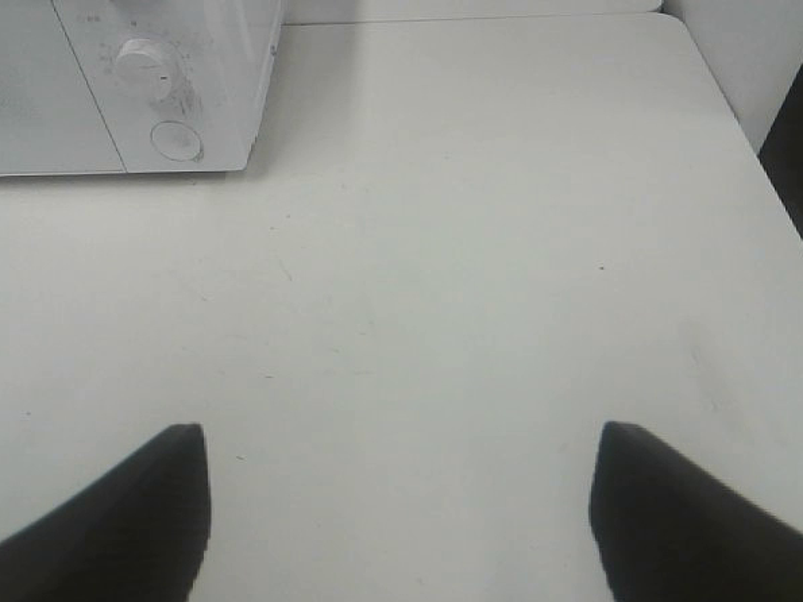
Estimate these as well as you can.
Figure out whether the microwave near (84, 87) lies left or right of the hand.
left

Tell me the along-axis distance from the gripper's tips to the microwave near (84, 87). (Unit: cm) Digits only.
38.8

